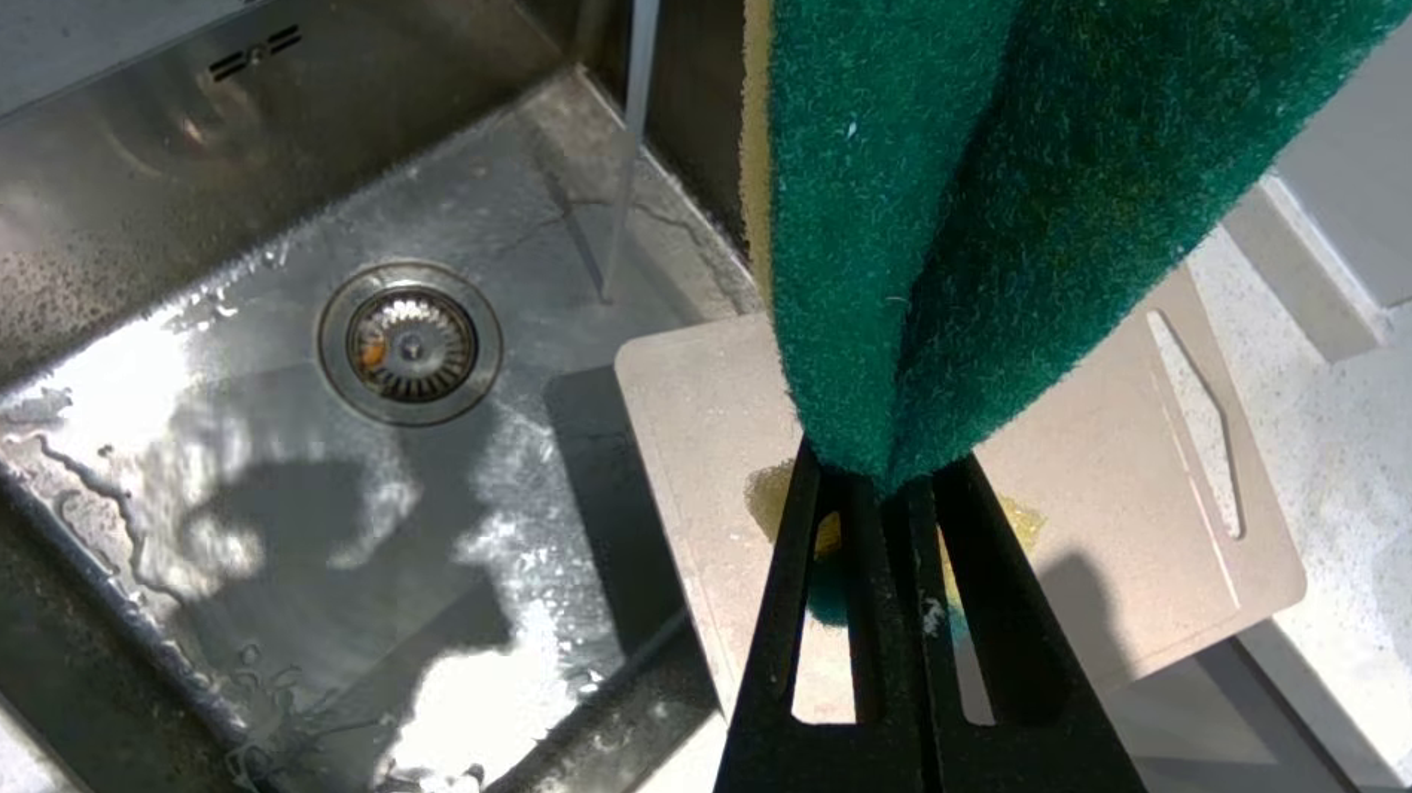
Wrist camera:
**Nudging the cutting board at pixel (1162, 555) so it sits further from the image's vertical centre line means moving it which way, right or left?**
Right

**If the camera turned away from the cutting board at pixel (1162, 555) by mistake, from which edge of the view would the cutting board at pixel (1162, 555) leave, left or right?**
Right

**For the drain at pixel (408, 329) to be kept by the crop, which half of the frame should be trimmed off, left or right?**
Right

